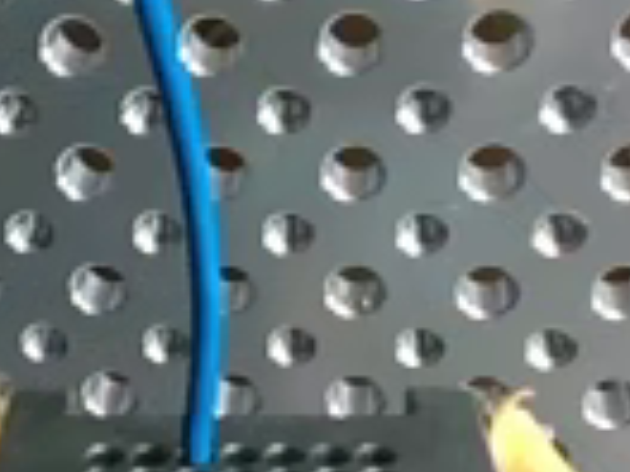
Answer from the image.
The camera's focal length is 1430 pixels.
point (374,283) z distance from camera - 22.7cm
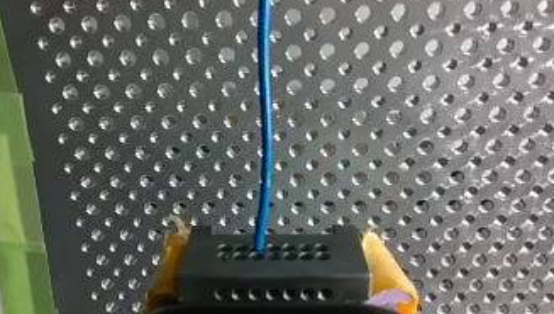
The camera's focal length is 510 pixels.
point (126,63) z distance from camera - 31.2cm
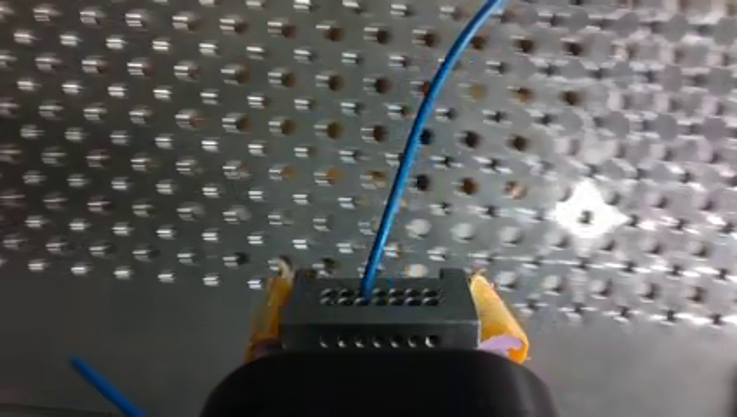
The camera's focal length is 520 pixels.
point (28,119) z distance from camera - 22.8cm
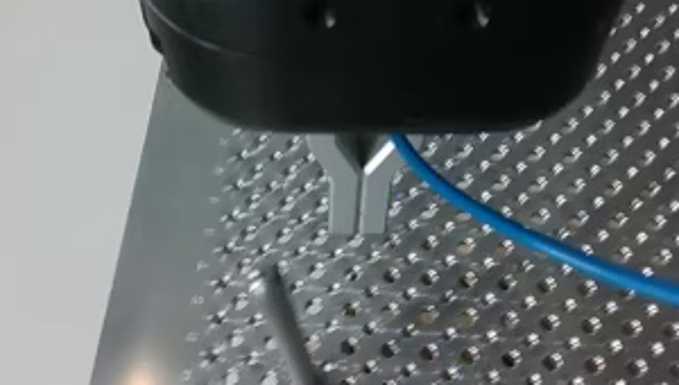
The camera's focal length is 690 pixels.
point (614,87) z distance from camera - 42.2cm
